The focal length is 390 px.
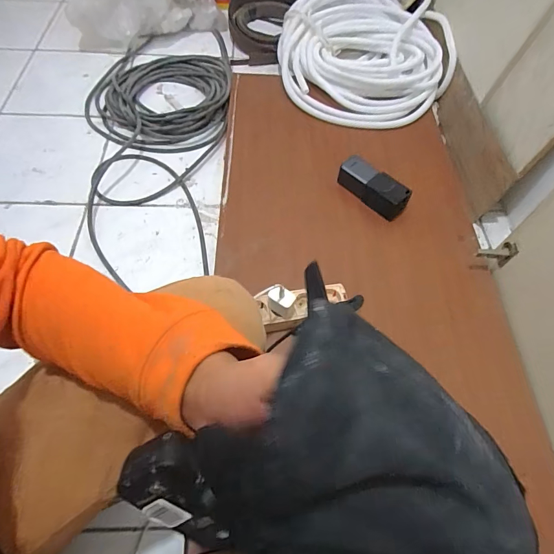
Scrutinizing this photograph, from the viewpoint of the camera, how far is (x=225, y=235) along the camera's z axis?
2.617 feet

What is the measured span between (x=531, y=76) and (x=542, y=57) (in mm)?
36

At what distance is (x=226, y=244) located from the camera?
776 mm

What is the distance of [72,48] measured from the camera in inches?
46.93

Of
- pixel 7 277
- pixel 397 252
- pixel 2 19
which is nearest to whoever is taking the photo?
pixel 7 277

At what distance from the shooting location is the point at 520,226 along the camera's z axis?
716 millimetres

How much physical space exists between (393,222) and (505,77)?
16.30 inches

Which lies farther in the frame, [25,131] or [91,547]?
[25,131]

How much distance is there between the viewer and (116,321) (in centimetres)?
29.6

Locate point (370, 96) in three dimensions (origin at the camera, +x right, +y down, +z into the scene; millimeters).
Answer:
(252, -487, 1022)

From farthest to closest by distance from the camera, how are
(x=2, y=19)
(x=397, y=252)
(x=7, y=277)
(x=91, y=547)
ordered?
(x=2, y=19)
(x=397, y=252)
(x=91, y=547)
(x=7, y=277)

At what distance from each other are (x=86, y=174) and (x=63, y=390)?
2.480ft

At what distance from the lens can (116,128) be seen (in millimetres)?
1018

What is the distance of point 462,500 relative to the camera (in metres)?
0.162

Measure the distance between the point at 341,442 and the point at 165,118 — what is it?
1029 millimetres

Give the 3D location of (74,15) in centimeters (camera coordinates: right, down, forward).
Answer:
(-65.5, -84.9, 121.0)

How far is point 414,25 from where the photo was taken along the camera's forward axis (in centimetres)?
108.8

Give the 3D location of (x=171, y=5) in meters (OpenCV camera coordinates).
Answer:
(-0.350, -0.900, 1.235)

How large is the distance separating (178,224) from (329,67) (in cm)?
61.0

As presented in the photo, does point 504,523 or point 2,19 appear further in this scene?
point 2,19

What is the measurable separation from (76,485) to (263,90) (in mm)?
1033

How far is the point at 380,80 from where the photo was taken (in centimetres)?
100.9

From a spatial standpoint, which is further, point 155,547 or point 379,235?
point 379,235
